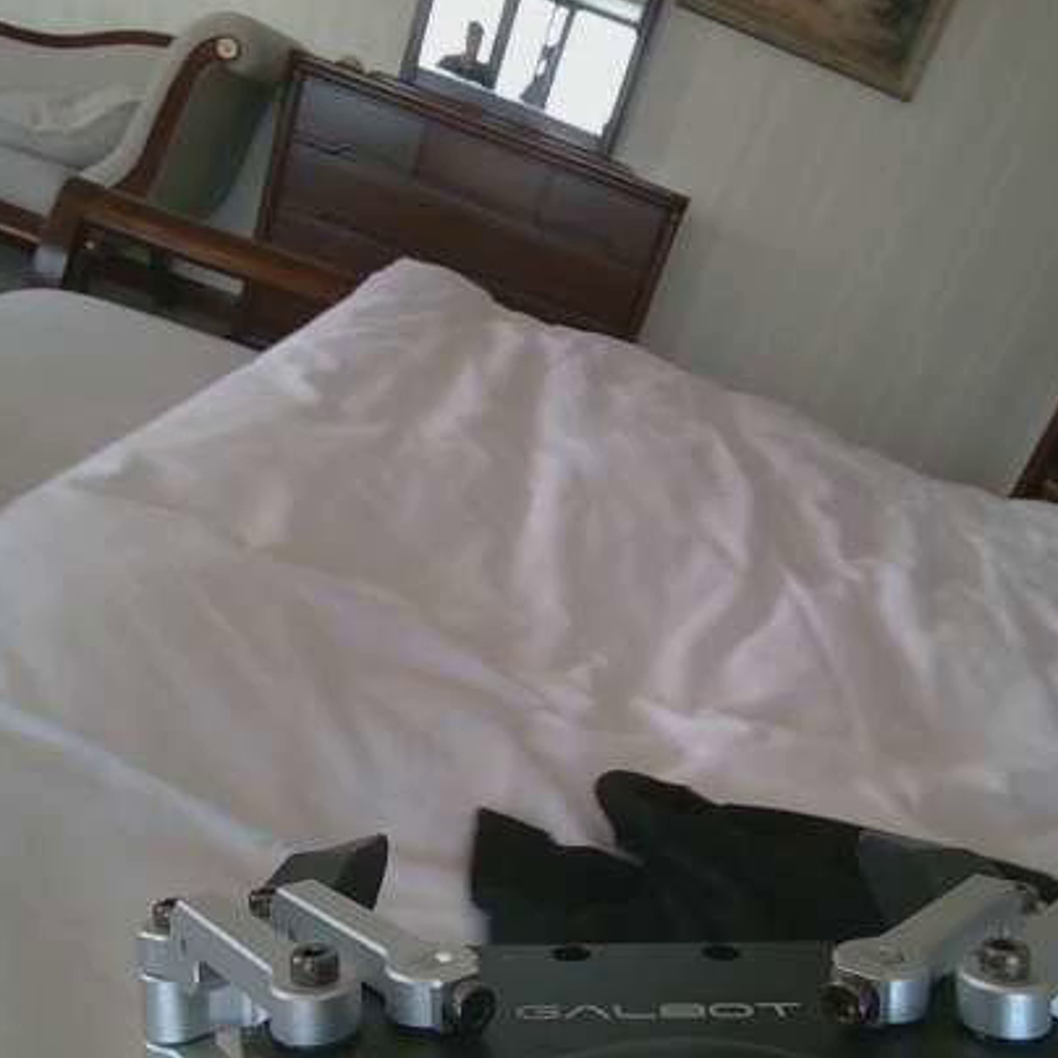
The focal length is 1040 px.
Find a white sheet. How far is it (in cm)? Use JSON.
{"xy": [456, 553], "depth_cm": 64.4}
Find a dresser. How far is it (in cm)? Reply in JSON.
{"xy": [388, 171], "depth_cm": 287.7}
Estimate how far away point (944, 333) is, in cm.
356.0
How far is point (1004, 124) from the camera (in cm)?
329.6
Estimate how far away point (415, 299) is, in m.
1.29
